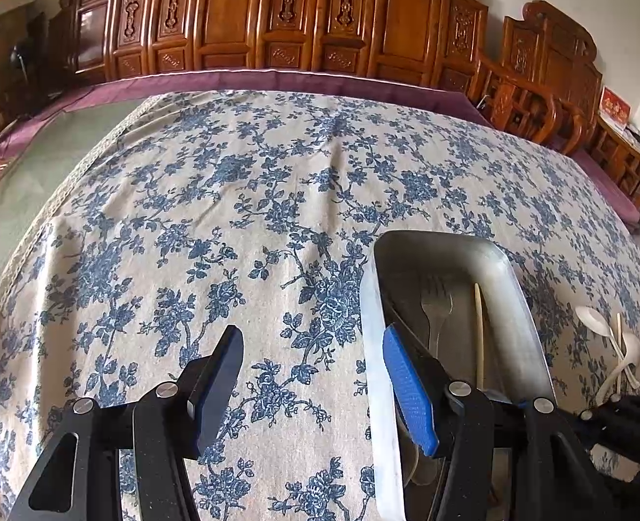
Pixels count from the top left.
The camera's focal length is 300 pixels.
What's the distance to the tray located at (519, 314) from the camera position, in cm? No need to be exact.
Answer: 19
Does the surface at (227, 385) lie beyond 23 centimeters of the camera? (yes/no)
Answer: no
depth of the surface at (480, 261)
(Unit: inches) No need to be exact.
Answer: 9
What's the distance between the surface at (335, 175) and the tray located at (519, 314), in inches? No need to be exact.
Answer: 10
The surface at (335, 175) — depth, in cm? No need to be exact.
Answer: 35
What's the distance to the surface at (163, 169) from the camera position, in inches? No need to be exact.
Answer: 13
